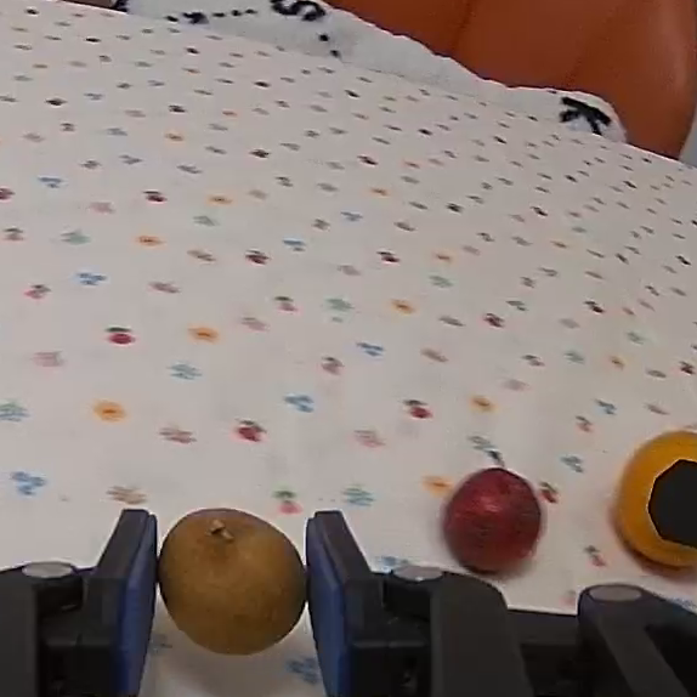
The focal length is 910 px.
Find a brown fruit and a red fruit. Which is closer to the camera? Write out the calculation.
Brown fruit: at (228, 567), depth ≈ 13.8 cm
Red fruit: at (491, 523), depth ≈ 20.8 cm
Compare the depths: 13.8 < 20.8
Answer: brown fruit
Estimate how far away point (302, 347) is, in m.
0.273
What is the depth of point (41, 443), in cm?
21.1
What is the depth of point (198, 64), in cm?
45.3
